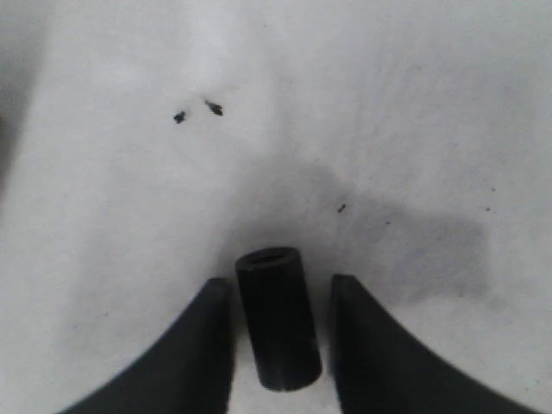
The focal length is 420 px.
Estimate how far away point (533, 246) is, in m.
0.126
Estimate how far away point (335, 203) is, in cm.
12.4
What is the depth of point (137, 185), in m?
0.115
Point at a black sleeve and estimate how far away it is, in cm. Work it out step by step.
Position in the image: (278, 331)
Endpoints: (265, 248), (293, 390)
Span in pixels = √((293 − 265)² + (390 − 248)²) = 145 px
Physical span ≈ 3.6 cm
Depth = focal length × physical span ÷ span in pixels = 420 × 3.6 ÷ 145 = 10.4 cm
